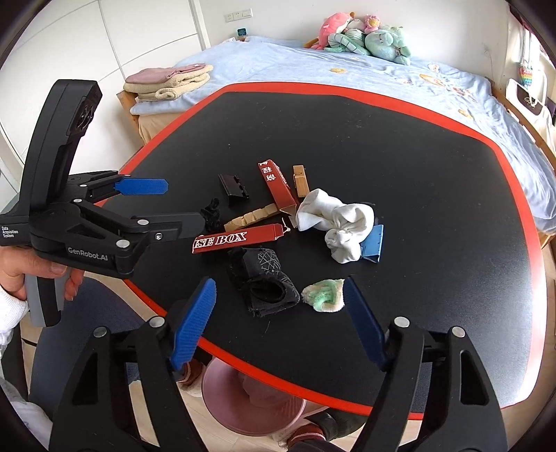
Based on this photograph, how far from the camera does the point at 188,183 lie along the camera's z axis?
0.262 metres

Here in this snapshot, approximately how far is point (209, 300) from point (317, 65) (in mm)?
999

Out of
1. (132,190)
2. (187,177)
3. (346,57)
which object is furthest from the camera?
(346,57)

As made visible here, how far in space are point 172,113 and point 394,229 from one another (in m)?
0.833

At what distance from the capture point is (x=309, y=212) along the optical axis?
0.176 metres

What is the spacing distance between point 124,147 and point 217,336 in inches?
62.12

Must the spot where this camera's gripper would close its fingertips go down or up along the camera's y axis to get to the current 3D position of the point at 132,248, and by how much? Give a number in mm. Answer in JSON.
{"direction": "up", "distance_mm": 25}

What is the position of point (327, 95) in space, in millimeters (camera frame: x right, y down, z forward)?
(101, -265, 369)

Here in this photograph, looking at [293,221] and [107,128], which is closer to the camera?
[293,221]

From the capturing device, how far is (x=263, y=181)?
0.244 m

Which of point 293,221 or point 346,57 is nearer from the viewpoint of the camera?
point 293,221

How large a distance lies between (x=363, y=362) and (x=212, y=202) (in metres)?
0.197

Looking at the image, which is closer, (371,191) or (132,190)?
(132,190)

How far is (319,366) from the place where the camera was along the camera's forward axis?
0.427ft

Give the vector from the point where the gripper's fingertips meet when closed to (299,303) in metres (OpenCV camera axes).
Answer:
(0.016, 0.025, 0.032)

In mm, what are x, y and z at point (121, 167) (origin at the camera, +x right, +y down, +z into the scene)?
(-1111, -416, 1191)

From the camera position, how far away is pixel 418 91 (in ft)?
1.765

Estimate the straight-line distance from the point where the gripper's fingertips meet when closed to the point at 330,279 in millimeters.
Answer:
59

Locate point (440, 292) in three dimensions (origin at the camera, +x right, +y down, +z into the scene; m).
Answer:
(0.145, 0.059, 0.143)

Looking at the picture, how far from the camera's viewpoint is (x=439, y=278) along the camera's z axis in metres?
0.150

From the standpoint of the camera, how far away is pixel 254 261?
15.2 cm

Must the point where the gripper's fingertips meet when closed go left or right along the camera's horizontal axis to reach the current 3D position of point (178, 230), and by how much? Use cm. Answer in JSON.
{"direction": "left", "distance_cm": 6.4}

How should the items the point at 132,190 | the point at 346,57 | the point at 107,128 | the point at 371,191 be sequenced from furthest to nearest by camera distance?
the point at 107,128 → the point at 346,57 → the point at 371,191 → the point at 132,190

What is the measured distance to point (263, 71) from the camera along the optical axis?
0.737 m

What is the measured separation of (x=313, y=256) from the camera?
183 mm

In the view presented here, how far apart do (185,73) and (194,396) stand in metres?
1.108

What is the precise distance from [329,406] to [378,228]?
0.152 m
